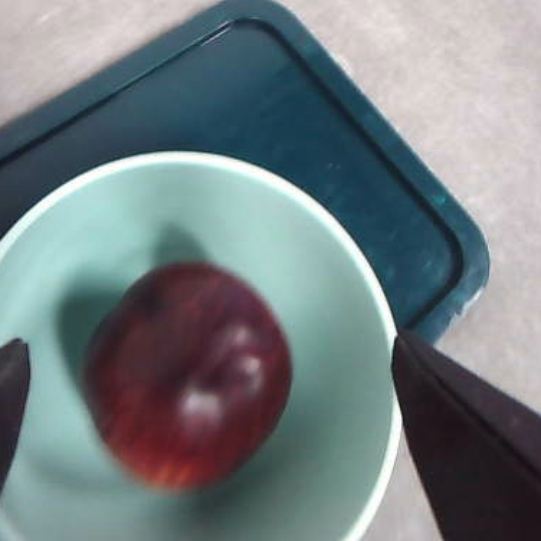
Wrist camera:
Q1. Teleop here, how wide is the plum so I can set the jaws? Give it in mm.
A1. 57 mm.

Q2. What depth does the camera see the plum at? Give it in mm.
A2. 174 mm.

